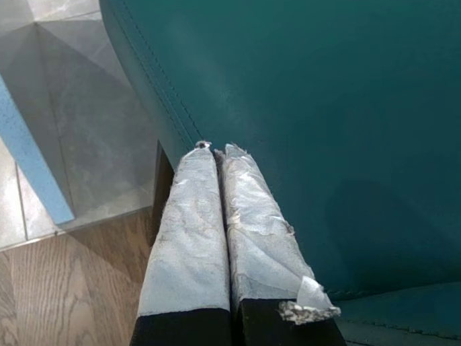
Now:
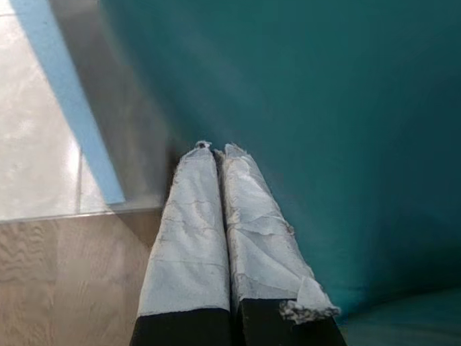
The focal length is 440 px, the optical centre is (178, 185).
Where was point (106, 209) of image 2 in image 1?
[56, 230]
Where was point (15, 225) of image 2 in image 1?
out of view
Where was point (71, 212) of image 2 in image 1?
[20, 240]
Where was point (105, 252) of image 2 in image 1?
[62, 273]
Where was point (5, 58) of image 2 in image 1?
out of view
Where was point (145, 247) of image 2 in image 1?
[104, 260]
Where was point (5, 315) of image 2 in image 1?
out of view
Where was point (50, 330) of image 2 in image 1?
out of view
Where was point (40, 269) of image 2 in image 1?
out of view
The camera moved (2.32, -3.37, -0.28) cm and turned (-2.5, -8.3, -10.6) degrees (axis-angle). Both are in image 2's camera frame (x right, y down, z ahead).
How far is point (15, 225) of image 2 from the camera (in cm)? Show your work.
Same point in image 1: out of view, so can't triangulate
Estimated depth ≈ 88.7 cm
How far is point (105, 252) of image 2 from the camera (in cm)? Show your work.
Same point in image 1: (62, 273)
Lens distortion: small
With the camera's turn undone = (62, 273) rotated by (2.5, 8.3, 10.6) degrees = (116, 235)
Parallax in y = 235 - 252 = -17 px
Pixels from centre = 235 - 185 = 50 px
Depth = (focal length * move down - pixels from centre * move ahead) / parallax = (440 * (-3.37) - 50 * (-0.28)) / (-17) = (-1482.8 - (-14)) / (-17) = -1468.8 / (-17) = 86.4 cm
